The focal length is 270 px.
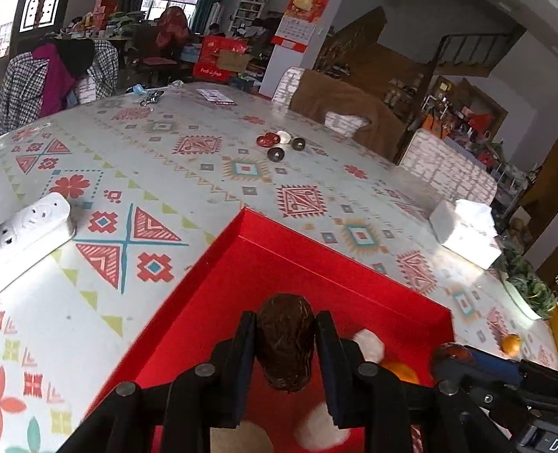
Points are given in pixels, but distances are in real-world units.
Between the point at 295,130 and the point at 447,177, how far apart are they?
61.8 cm

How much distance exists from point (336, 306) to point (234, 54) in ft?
8.969

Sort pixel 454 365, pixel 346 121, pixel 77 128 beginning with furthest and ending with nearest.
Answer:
pixel 346 121
pixel 77 128
pixel 454 365

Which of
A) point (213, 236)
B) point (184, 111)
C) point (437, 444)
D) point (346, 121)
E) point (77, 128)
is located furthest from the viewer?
point (346, 121)

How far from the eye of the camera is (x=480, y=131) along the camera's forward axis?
2.320 metres

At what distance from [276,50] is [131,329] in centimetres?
273.9

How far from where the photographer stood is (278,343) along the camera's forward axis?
100 mm

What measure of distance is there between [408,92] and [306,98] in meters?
3.132

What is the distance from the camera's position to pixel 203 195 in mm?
299

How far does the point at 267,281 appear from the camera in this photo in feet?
0.747

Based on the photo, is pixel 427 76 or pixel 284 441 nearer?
pixel 284 441

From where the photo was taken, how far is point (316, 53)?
2336 millimetres

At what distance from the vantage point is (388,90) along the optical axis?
10.334 ft

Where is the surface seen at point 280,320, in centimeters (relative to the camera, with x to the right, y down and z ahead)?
(0.1, 3.9, 10.5)

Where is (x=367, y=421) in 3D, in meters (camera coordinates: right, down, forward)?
(0.024, 0.053, 0.056)

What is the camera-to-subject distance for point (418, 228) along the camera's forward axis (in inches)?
16.63

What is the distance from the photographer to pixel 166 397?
66mm

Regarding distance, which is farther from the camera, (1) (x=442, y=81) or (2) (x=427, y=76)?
(2) (x=427, y=76)

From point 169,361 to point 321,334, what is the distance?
0.113 metres

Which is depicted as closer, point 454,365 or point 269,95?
point 454,365

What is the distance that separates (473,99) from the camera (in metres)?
3.206

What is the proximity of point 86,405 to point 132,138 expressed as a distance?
368 millimetres

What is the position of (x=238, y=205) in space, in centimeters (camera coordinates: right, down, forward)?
(-4.6, -2.4, 30.3)
